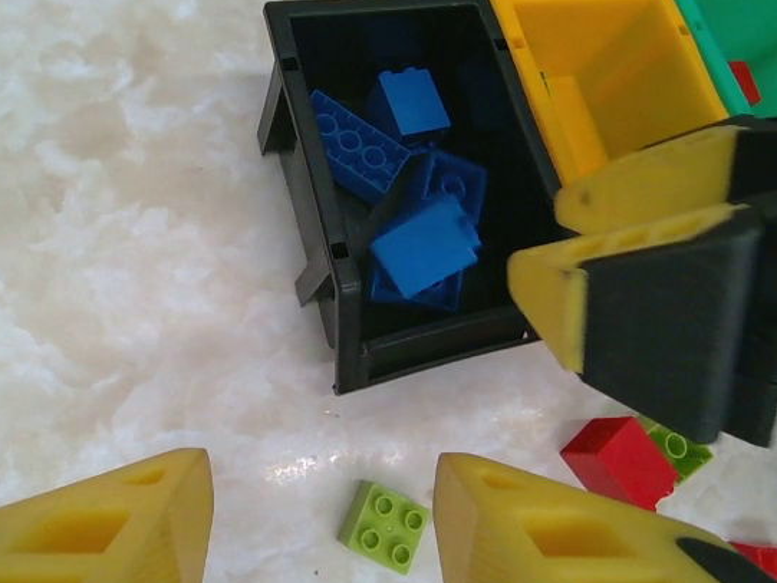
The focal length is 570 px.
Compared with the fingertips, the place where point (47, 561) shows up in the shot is lower.
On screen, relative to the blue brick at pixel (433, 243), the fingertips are lower.
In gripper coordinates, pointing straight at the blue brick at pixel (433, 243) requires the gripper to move down.
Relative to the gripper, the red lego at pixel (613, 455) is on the right.
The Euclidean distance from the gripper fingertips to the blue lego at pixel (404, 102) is 26.0 centimeters.
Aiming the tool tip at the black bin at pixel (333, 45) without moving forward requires 0.5 centimeters to the right and 5.0 centimeters up.
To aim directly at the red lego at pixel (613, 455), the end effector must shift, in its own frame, down.
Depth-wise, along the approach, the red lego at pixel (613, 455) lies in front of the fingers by 14.8 centimeters.
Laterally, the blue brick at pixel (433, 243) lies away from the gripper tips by 4.9 centimeters to the right.
